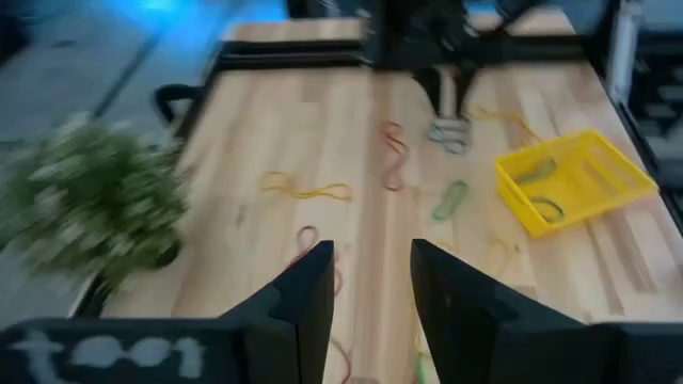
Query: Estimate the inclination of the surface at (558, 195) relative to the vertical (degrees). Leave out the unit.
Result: 89
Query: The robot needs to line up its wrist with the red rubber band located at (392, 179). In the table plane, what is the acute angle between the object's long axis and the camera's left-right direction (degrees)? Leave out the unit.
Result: 88
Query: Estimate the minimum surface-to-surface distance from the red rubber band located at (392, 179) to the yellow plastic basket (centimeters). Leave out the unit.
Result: 12
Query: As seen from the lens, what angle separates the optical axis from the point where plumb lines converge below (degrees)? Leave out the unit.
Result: 37
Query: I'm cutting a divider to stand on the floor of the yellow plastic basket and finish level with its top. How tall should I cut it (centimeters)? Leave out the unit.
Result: 5
